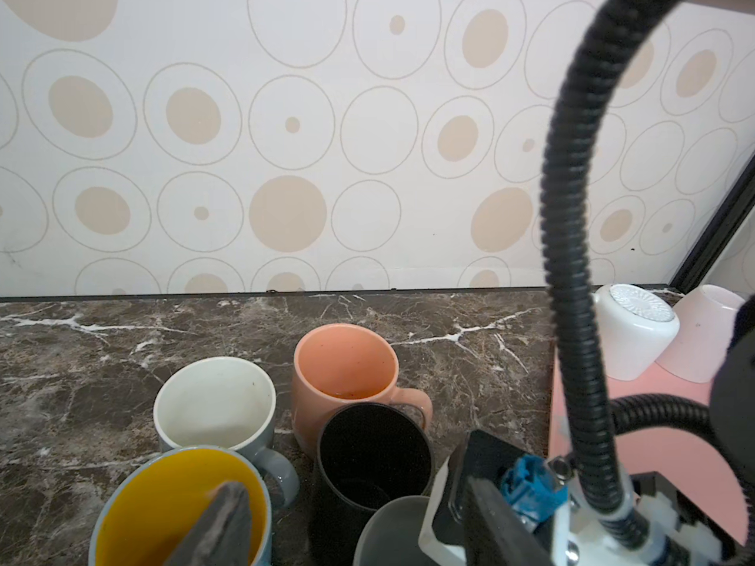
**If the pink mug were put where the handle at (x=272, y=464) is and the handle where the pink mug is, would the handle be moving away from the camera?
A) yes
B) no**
A)

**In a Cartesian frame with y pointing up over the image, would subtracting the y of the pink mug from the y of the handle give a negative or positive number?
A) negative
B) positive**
A)

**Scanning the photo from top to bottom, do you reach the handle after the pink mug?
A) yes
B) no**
A)

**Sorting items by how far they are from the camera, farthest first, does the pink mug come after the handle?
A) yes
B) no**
B)

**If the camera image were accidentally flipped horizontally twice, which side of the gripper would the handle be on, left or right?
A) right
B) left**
B)

